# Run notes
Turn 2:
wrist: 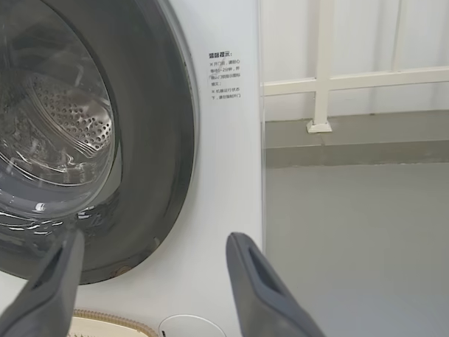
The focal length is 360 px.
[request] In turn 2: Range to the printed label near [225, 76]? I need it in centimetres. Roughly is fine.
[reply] 36 cm
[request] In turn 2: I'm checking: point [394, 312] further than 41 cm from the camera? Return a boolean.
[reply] true
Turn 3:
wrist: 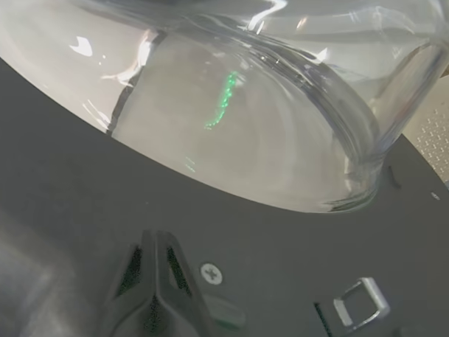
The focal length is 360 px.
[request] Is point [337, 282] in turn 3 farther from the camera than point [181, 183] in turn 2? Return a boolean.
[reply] false
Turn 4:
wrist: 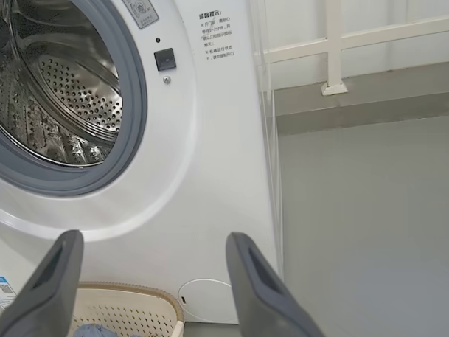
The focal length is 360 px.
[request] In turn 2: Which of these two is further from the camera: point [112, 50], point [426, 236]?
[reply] point [426, 236]
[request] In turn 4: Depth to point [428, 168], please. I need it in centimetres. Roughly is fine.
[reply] 94 cm
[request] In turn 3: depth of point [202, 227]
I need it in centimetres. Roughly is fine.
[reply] 14 cm
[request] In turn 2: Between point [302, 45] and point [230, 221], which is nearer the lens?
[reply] point [230, 221]
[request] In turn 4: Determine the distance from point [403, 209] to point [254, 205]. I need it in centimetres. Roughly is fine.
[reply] 49 cm
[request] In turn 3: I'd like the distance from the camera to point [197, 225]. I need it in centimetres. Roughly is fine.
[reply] 14 cm
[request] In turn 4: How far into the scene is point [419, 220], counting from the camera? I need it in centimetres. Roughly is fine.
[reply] 79 cm
